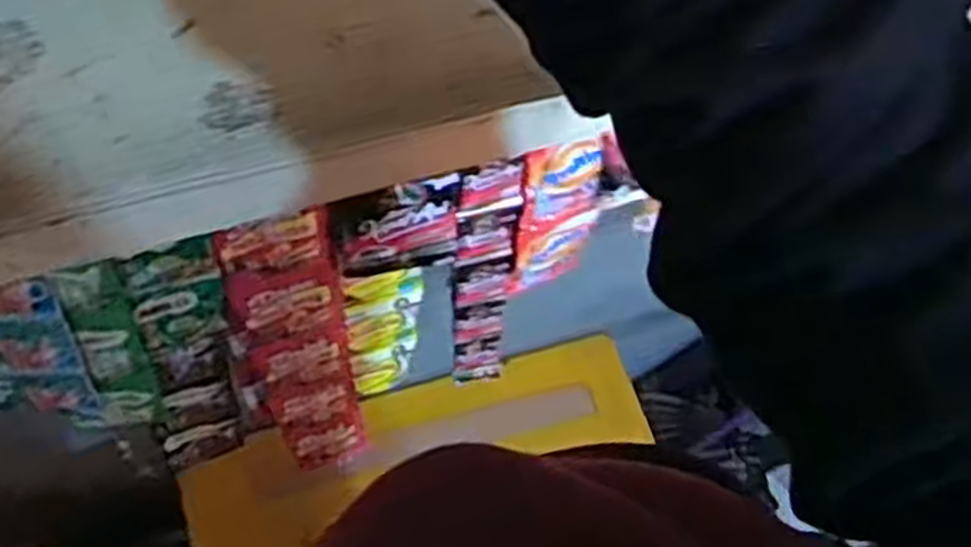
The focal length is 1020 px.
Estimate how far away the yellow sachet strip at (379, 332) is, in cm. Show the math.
Edges: (382, 273), (394, 387)
True size: about 11.0 cm
Apparent size = sqrt((394 - 382)^2 + (387 - 273)^2) = 115 px
Distance = focal length * true size / apparent size = 1020 * 11.0 / 115 = 97.6 cm
